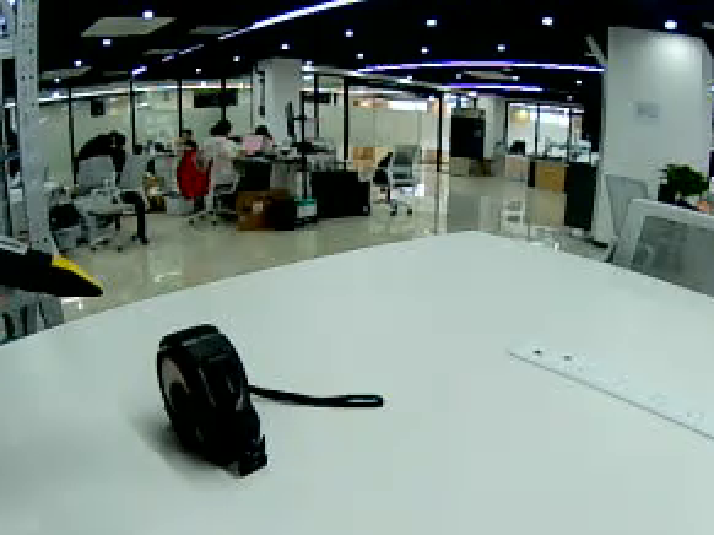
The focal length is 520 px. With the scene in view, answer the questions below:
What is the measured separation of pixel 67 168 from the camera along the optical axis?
5533mm

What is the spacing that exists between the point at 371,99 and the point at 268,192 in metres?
2.062

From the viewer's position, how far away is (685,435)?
389mm

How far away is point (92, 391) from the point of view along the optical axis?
0.435 metres

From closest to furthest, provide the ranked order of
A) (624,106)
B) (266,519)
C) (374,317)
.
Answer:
(266,519)
(374,317)
(624,106)

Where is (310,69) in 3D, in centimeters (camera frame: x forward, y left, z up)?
(624.4, 54.1, 253.2)

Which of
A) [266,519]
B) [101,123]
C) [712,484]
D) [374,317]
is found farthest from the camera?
[101,123]

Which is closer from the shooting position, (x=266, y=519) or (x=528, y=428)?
(x=266, y=519)

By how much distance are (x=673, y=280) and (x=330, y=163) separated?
4605mm

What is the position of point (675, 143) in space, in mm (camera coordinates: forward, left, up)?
(4436, -3159, 1425)

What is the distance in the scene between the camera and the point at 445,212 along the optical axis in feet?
17.254

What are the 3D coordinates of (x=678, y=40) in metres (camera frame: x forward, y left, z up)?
(4.217, -3.224, 2.527)

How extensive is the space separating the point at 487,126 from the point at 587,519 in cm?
623.6

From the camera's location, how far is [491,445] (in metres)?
0.373

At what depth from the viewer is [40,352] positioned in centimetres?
52.2

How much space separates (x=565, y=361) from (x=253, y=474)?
0.360 metres

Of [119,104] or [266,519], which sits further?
[119,104]

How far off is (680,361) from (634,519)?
1.125 feet

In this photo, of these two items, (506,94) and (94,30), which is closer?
(94,30)

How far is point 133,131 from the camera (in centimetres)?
578.2

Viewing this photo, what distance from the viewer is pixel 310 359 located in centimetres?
50.9

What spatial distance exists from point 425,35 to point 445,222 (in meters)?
2.665

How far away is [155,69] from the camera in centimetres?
588.3
